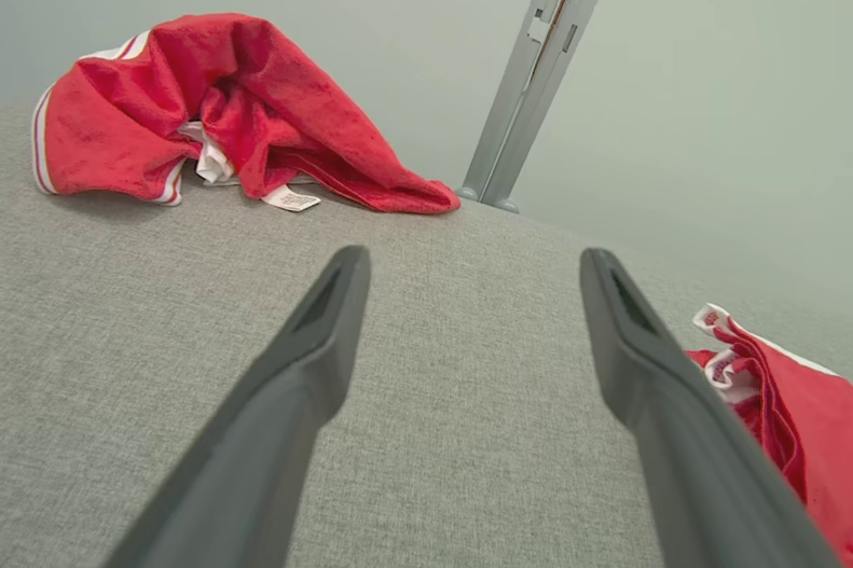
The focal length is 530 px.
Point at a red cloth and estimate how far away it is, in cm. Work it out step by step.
Position in the image: (211, 68)
Opposite edges: (245, 192), (251, 17)
Size in pixels = √((251 - 245)² + (192 - 17)²) = 175 px
Real size ≈ 10.6 cm
Depth = focal length · real size / size in pixels = 530 · 10.6 / 175 = 32.1 cm
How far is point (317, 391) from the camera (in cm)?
8.0
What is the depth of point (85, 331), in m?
0.222
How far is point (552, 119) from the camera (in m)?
0.728
